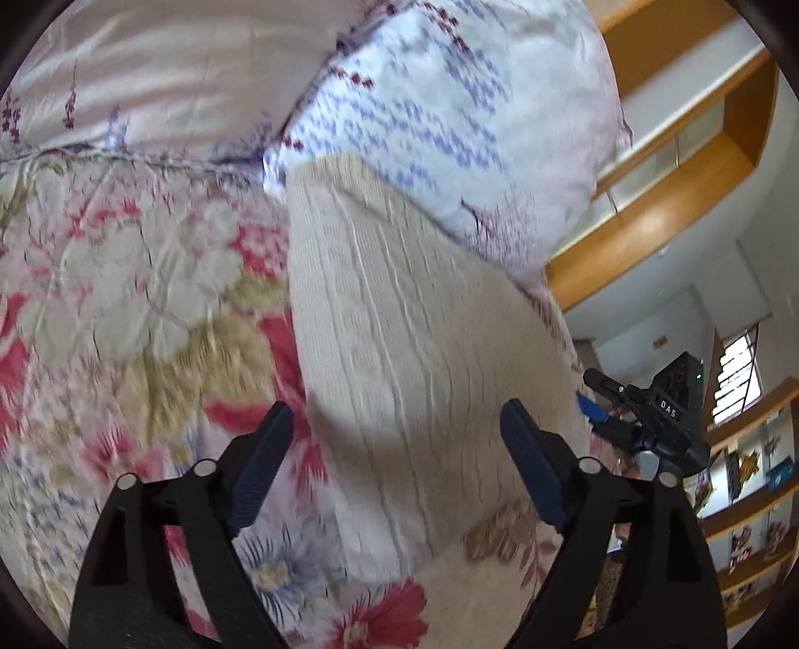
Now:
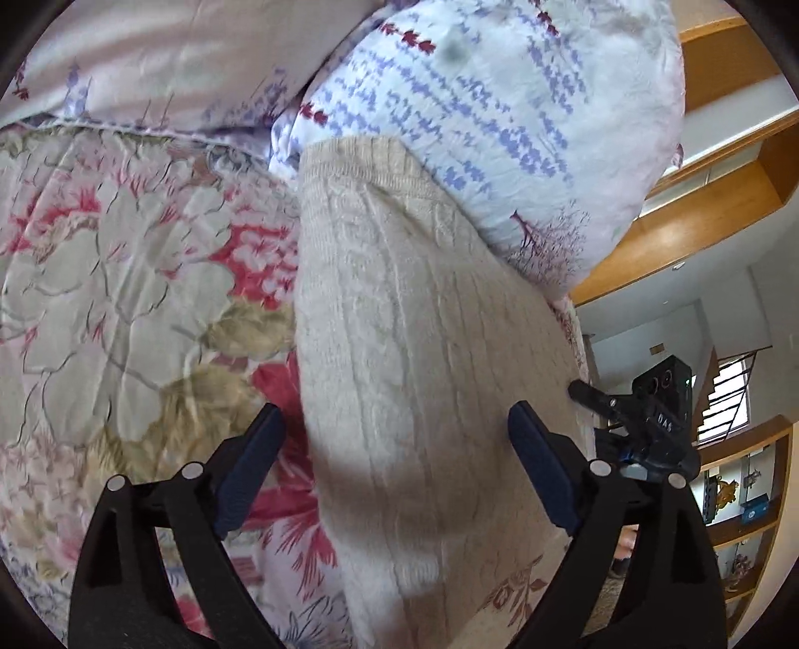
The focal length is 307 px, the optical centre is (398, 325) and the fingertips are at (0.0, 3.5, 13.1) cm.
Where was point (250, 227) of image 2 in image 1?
[253, 226]
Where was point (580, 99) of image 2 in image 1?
[500, 100]
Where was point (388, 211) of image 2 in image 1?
[353, 207]
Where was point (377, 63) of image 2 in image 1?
[334, 101]
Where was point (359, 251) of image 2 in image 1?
[334, 239]
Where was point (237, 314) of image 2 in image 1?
[247, 282]
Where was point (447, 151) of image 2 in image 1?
[394, 158]
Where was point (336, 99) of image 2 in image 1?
[308, 131]
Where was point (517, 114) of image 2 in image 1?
[445, 121]
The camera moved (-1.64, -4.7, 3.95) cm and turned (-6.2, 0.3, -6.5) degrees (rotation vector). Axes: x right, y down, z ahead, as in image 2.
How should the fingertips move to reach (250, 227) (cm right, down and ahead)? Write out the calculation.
Match in image 1: (253, 226)
Lens distortion: too large to triangulate
Estimated depth ~ 13.3 cm
Right of the camera ~ -7.3 cm
Down from the camera ~ -4.8 cm
From the fingertips = (right, down, depth) - fingertips = (-7.3, -4.8, 13.3) - (0.0, 3.5, 13.1) = (-7.3, -8.3, 0.2) cm
If I closed now, would that point be between the fingertips? no
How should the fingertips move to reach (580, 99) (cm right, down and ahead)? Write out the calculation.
Match in image 1: (500, 100)
Lens distortion: too large to triangulate
Estimated depth ~ 14.1 cm
Right of the camera ~ 12.7 cm
Down from the camera ~ -15.7 cm
From the fingertips = (right, down, depth) - fingertips = (12.7, -15.7, 14.1) - (0.0, 3.5, 13.1) = (12.7, -19.2, 1.0) cm
If I closed now, would that point be between the fingertips? no
